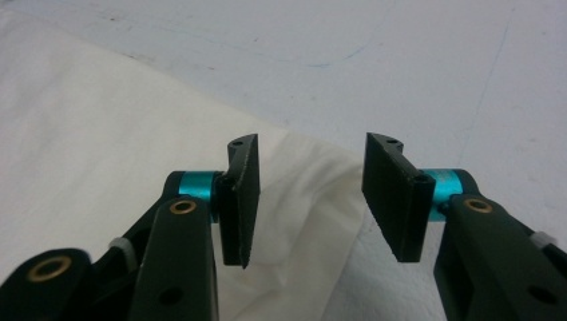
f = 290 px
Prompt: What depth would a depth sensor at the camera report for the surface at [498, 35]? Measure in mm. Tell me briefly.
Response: Around 175 mm.

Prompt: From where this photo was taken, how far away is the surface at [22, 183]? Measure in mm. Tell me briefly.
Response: It's roughly 159 mm from the lens.

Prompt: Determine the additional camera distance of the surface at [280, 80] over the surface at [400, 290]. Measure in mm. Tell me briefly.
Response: That's about 70 mm.

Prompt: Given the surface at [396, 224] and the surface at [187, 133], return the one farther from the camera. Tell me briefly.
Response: The surface at [187, 133], by depth.

